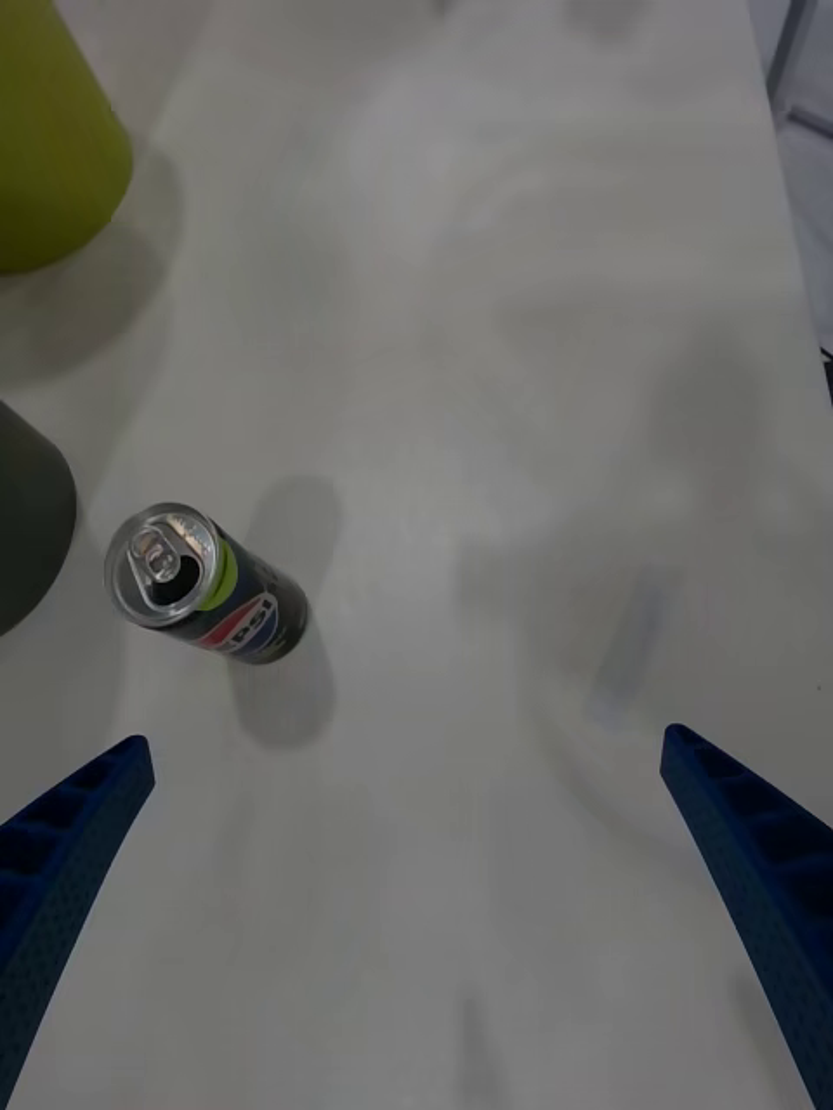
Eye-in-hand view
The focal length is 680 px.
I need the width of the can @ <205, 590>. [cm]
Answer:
It's about 4.7 cm across.
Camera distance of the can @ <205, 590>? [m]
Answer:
It's roughly 0.268 m from the lens.
